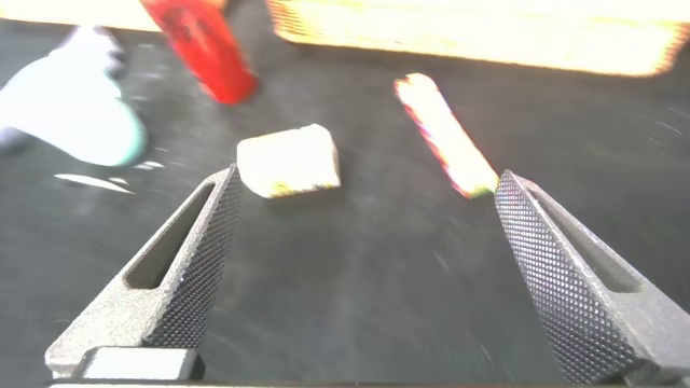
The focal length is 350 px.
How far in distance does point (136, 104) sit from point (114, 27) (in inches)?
6.28

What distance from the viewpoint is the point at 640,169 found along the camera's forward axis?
28.4 centimetres

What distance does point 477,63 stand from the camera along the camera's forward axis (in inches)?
14.06

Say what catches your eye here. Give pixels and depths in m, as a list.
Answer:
- red can (199, 49): 0.325 m
- carton (288, 162): 0.309 m

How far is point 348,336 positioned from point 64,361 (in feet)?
0.79

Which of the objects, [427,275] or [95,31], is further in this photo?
[95,31]

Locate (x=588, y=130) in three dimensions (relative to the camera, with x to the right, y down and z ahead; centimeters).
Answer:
(21.6, -5.9, 30.5)

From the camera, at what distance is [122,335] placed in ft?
0.23

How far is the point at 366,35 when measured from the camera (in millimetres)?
378

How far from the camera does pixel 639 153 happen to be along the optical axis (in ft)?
0.95

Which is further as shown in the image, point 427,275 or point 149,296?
point 427,275

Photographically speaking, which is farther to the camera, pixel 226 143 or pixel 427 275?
pixel 226 143

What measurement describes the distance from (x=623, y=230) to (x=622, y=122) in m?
0.10

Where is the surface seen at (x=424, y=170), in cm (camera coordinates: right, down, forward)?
(7.5, -2.5, 32.4)

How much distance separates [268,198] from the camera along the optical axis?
1.138ft

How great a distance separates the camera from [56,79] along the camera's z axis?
0.33 m

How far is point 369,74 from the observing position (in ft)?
1.24

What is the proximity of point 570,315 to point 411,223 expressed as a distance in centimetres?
22.3
